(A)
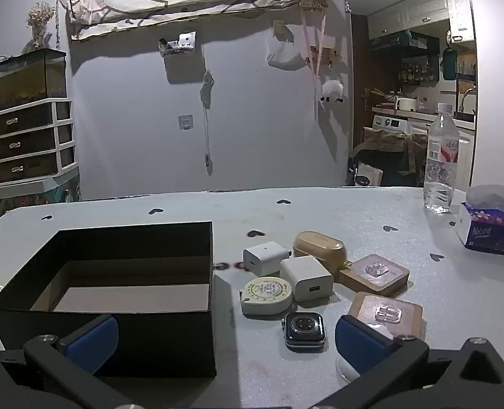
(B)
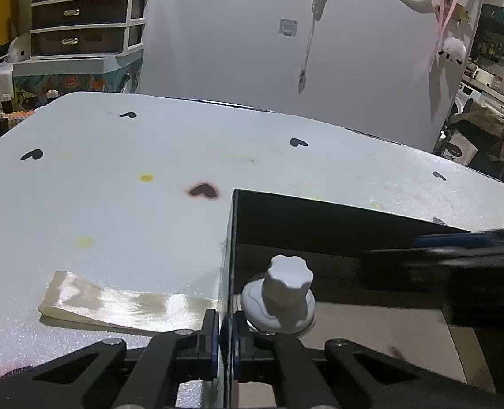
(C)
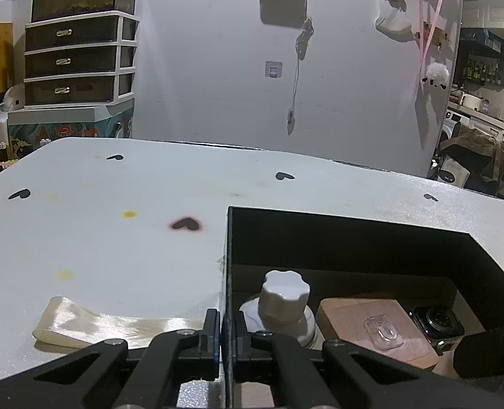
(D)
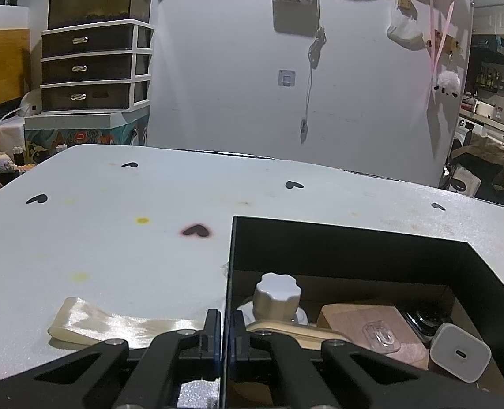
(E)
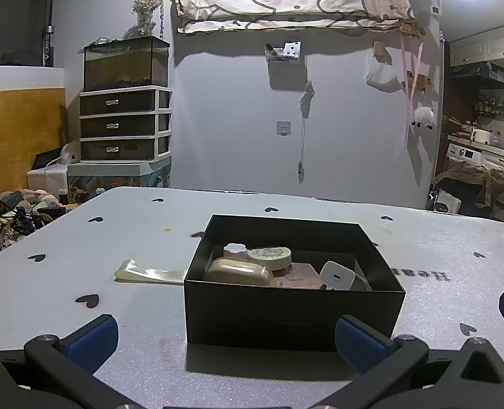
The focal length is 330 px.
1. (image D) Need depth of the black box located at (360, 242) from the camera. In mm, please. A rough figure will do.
229 millimetres
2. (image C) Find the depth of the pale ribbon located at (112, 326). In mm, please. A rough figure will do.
183 millimetres
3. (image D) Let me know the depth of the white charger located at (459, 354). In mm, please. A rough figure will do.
164 millimetres
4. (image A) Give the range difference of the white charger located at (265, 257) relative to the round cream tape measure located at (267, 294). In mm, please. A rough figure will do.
59 millimetres
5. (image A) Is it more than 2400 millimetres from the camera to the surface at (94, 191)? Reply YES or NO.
NO
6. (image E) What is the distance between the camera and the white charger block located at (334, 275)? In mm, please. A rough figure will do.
355 millimetres
